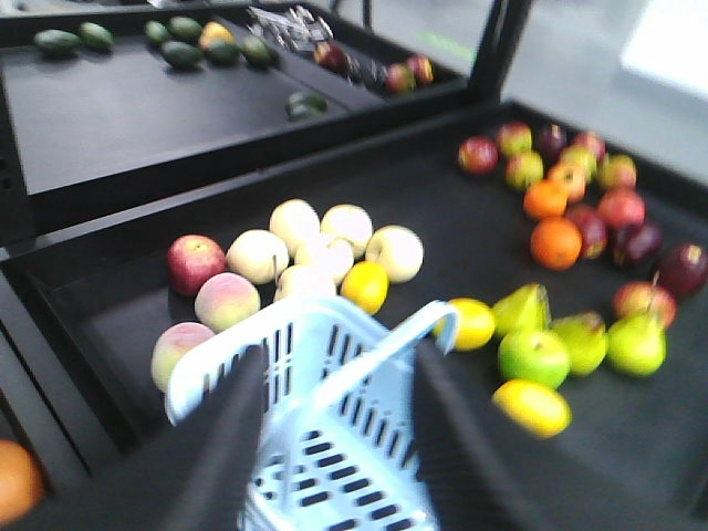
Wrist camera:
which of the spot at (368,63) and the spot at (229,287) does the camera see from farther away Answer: the spot at (368,63)
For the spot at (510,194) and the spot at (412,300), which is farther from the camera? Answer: the spot at (510,194)
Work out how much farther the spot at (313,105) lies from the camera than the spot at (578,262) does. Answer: 28.2 centimeters
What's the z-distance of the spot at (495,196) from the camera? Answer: 109.2 centimeters
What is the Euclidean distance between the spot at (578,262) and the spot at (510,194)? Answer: 21.8 centimeters
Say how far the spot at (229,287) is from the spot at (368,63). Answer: 108.5 centimeters
